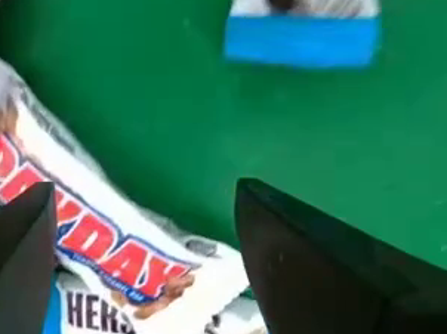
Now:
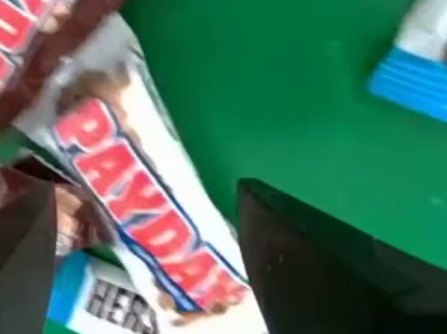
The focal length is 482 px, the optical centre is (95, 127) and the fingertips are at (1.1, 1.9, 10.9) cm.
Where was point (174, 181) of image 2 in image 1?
[80, 188]
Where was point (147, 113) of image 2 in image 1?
[39, 134]
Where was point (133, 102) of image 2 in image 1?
[25, 129]
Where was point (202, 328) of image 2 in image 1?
[166, 315]
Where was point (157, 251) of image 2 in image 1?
[92, 254]
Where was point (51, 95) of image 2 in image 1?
out of view
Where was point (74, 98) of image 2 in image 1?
out of view
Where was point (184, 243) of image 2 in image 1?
[111, 240]
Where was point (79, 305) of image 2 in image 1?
[62, 320]
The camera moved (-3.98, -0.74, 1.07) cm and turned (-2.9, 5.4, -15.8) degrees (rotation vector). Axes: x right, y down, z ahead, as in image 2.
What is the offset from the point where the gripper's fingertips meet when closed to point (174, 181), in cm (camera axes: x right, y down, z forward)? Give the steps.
Match in image 1: (80, 188)
Lens distortion: small
Without the rotation = (80, 188) rotated by (2.9, -5.4, 15.8) degrees = (22, 151)
Disparity in x = 22 − 174 = -152 px
Pixels from centre = 22 − 95 = -73 px
Depth = (focal length × move right − pixels from centre × move ahead) / disparity = (482 × (-3.98) − (-73) × 1.07) / (-152) = (-1918.36 − (-78.11)) / (-152) = -1840.25 / (-152) = 12.1 cm
Right of the camera = (x − centre x) × depth / focal length = (174 − 95) × 12.1 / 482 = 2.0 cm
Down from the camera = (y − centre y) × depth / focal length = (181 − 127) × 12.1 / 482 = 1.4 cm
Offset = (right, down, depth) − fingertips = (2.0, 1.4, 12.1) − (1.1, 1.9, 10.9) = (0.9, -0.5, 1.2) cm
Between the fingers? maybe
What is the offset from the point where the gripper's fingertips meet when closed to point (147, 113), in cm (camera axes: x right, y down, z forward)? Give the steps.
Match in image 1: (39, 134)
Lens distortion: small
Without the rotation = (39, 134) rotated by (2.9, -5.4, 15.8) degrees = (-4, 88)
Disparity in x = -4 − 147 = -151 px
Pixels from centre = -4 − 95 = -99 px
Depth = (focal length × move right − pixels from centre × move ahead) / disparity = (482 × (-3.98) − (-99) × 1.07) / (-151) = (-1918.36 − (-105.93)) / (-151) = -1812.43 / (-151) = 12.0 cm
Right of the camera = (x − centre x) × depth / focal length = (147 − 95) × 12.0 / 482 = 1.3 cm
Down from the camera = (y − centre y) × depth / focal length = (113 − 127) × 12.0 / 482 = -0.3 cm
Offset = (right, down, depth) − fingertips = (1.3, -0.3, 12.0) − (1.1, 1.9, 10.9) = (0.2, -2.2, 1.1) cm
Between the fingers? no
